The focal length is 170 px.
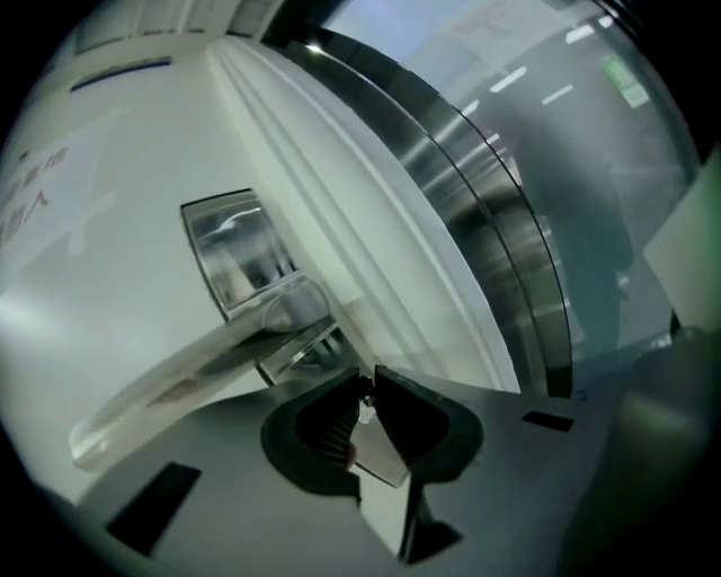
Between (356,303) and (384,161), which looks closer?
(356,303)

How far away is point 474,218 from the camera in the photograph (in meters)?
0.307

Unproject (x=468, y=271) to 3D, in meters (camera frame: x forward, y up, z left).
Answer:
(0.315, 0.034, -0.217)

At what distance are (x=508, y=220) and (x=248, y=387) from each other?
51.7 centimetres

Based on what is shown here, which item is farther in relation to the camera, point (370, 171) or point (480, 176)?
point (480, 176)

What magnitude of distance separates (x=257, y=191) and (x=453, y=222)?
348mm

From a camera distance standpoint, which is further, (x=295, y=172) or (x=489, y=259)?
(x=489, y=259)

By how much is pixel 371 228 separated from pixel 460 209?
0.910ft

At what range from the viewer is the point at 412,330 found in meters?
0.149

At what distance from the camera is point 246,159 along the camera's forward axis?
0.474 feet

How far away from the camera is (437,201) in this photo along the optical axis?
319mm

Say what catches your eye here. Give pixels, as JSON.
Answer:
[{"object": "small pale key", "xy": [365, 407]}, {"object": "steel lock plate", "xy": [239, 250]}, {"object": "lever handle", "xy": [180, 378]}]

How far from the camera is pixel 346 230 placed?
14.7 centimetres

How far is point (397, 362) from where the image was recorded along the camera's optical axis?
0.147 metres

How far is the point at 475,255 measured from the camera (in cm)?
31.4

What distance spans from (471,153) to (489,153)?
0.046m

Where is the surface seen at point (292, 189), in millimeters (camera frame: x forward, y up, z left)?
(144, 94, 67)

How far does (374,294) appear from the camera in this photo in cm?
14.7
